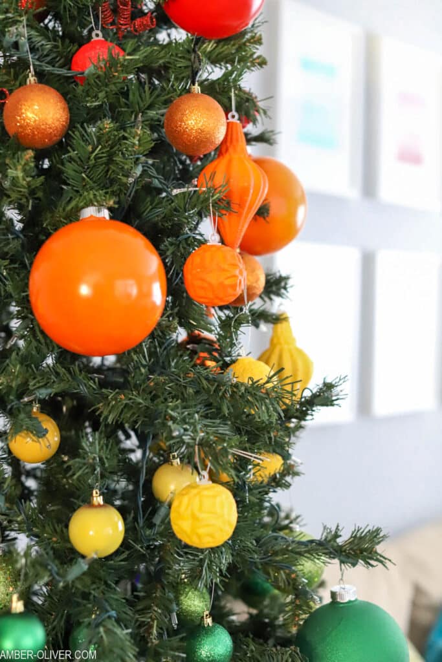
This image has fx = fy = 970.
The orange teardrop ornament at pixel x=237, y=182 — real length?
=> Roughly 123 mm.
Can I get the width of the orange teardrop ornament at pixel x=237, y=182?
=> Roughly 67 mm.
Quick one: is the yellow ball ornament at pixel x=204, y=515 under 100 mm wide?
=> Yep.
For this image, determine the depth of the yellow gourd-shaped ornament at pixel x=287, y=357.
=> Roughly 1030 mm.
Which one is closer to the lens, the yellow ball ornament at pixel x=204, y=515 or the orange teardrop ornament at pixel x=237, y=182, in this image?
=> The yellow ball ornament.
